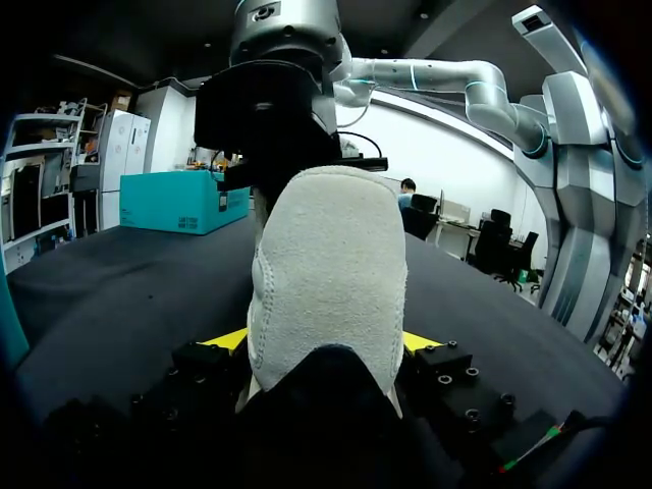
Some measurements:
sensor-to-pixel <331, 286> distance (centimetres): 7
farther from camera (pixel <345, 362> vs pixel <183, 168>): pixel <183, 168>
depth reading for pixel <470, 178> (centimetres): 314
nearest pick (pixel <150, 163>, pixel <446, 129>): pixel <150, 163>
line length pixel <437, 146> to pixel <150, 163> (centimetres): 458
lens-to-pixel <437, 146> distance (centimetres): 297
d(pixel <183, 168>, pixel <345, 362>) (centimetres): 385
